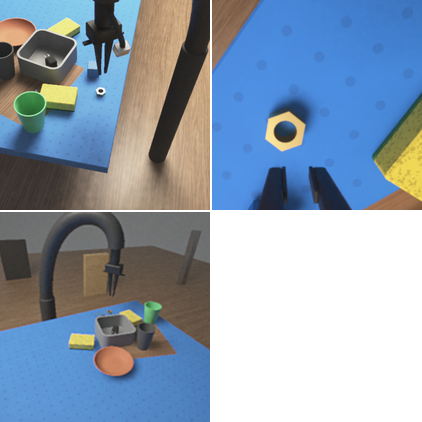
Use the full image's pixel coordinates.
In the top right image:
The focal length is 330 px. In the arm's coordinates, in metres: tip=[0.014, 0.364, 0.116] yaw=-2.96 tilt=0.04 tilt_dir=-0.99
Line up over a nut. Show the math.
Nut: pixel (287, 140)
Where the gripper would land: (290, 118)
Gap right in the picture ≈ -0.001 m
Gap up in the picture ≈ -0.017 m
Picture right, in the arm's axes = (cos(yaw), sin(yaw)) = (cos(-2.96), sin(-2.96)) = (-0.984, -0.181)
Picture up, in the arm's axes = (-sin(yaw), cos(yaw)) = (0.181, -0.984)
Move = gap right * picture right + gap up * picture up = -0.001 * (-0.984, -0.181) + (-0.017) * (0.181, -0.984) = (-0.002, 0.017) m
Goal = tip + move = (0.014, 0.364) + (-0.002, 0.017) = (0.012, 0.381) m
Length of the move = sqrt((-0.002)^2 + 0.017^2) = 0.017 m
Lined up to begin with (within 0.02 m)? 0.017 < 0.02, so yes
